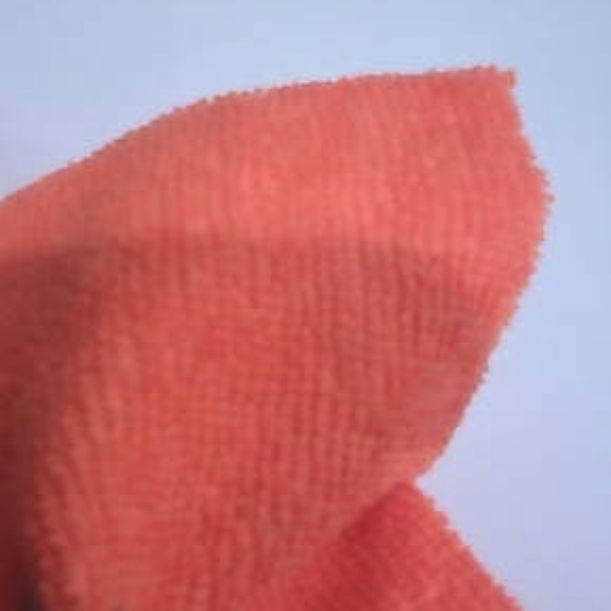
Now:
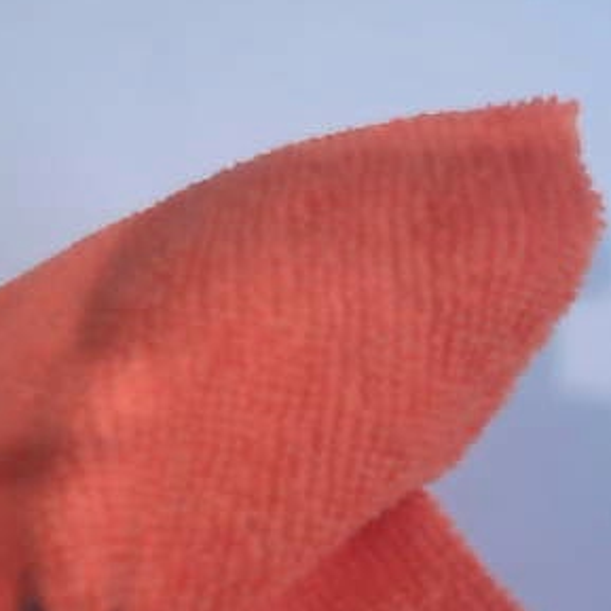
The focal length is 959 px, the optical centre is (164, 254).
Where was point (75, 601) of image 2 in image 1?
moved
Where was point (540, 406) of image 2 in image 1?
hidden
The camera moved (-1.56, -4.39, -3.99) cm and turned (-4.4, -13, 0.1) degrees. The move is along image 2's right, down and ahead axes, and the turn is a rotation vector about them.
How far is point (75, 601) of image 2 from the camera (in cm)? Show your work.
In image 1: it moved, so can't triangulate
Depth by eye: about 9.7 cm
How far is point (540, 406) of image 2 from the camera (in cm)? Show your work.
In image 1: hidden, so can't triangulate
Depth by eye: about 24.1 cm
